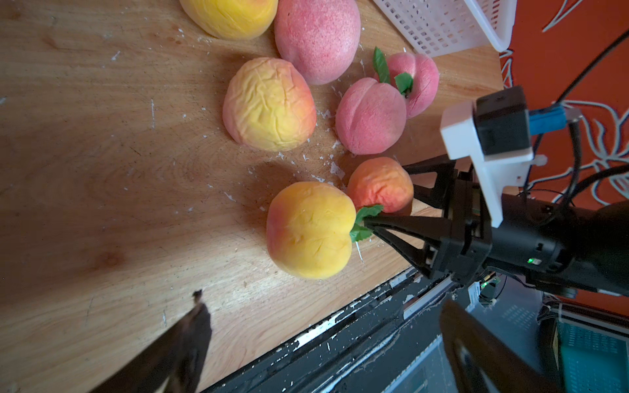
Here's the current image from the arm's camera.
Operator: Would you mind estimating how wide the yellow peach located at (311, 218) is?
Robot: About 67 mm.
Operator: Of the yellow peach located at (311, 218) and the yellow-orange peach located at (381, 184), which is a longer way from the camera?
Robot: The yellow-orange peach.
Operator: How wide must the gripper open to fit around the yellow-orange peach located at (381, 184)?
Robot: About 61 mm.
